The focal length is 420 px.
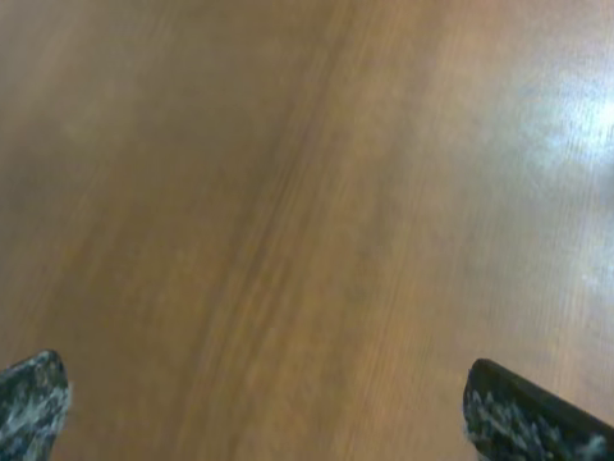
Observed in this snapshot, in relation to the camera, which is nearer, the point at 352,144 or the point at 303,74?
the point at 352,144

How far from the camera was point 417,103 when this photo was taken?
31.1 centimetres

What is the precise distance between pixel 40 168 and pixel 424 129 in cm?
31.5

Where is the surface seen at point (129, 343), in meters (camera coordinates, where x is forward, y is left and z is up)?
(0.278, 0.123, -0.078)

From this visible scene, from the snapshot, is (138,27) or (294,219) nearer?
(294,219)

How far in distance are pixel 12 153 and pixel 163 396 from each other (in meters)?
0.260

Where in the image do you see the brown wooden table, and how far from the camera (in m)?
(273, 192), 0.301 m

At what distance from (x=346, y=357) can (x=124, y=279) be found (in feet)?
0.546

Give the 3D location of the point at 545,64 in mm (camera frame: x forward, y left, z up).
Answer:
(309, -170, 118)

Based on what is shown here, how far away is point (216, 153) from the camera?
31.9cm

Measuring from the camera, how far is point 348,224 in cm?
28.7

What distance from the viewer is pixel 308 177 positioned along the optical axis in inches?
11.90

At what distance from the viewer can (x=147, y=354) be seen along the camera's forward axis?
274 millimetres

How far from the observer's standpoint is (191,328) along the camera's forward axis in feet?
0.904

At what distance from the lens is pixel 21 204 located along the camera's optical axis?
329 millimetres

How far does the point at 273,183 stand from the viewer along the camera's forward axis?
30.4 centimetres

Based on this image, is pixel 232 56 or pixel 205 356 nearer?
pixel 205 356
